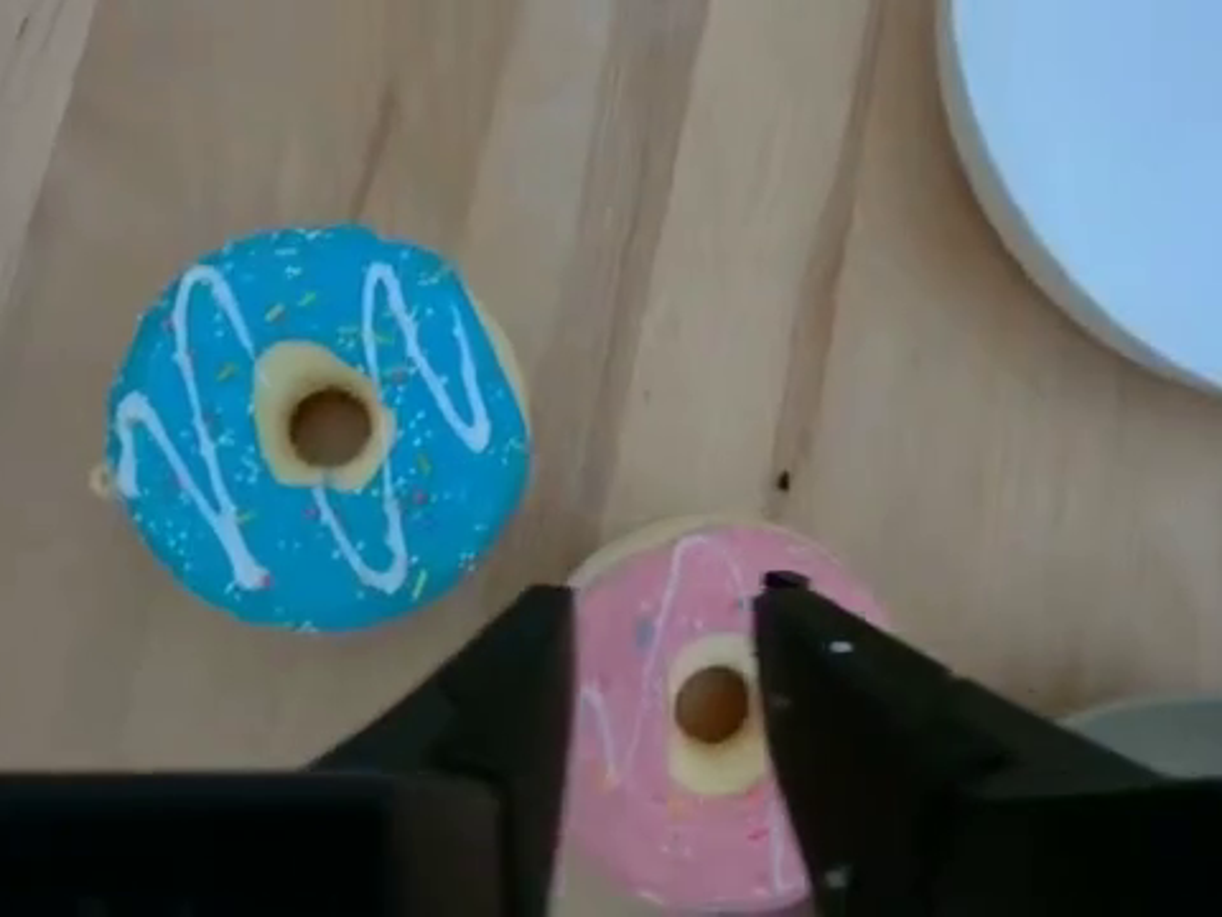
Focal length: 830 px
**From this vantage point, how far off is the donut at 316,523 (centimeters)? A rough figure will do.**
Looks like 16 cm.

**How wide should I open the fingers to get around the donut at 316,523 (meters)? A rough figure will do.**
0.08 m or so.

